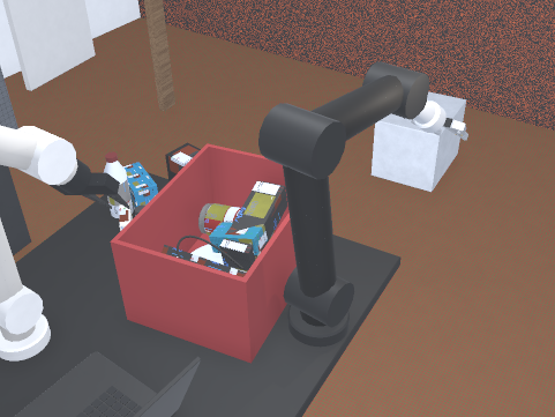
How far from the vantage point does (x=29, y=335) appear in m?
1.365

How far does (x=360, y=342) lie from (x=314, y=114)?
5.564 ft

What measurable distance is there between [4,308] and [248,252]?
0.498 meters

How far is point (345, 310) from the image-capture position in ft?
4.515

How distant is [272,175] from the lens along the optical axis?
156.3 centimetres

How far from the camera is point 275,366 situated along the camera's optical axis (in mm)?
1339

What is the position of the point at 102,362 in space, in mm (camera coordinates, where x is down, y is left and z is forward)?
(310, 354, 1338)

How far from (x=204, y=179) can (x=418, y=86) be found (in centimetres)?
54.5

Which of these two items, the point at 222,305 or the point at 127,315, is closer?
the point at 222,305

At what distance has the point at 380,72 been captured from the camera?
1417 millimetres

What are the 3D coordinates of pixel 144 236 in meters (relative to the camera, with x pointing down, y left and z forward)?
(0.059, 0.282, 1.415)

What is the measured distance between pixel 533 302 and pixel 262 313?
5.880 ft

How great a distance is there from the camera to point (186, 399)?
4.195 feet

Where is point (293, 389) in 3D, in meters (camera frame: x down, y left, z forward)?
(0.348, -0.031, 1.294)

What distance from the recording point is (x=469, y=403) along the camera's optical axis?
2.383 m

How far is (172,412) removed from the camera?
1225mm

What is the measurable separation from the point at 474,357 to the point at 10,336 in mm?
1779

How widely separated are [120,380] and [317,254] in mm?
461

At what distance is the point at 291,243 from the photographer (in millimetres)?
1408
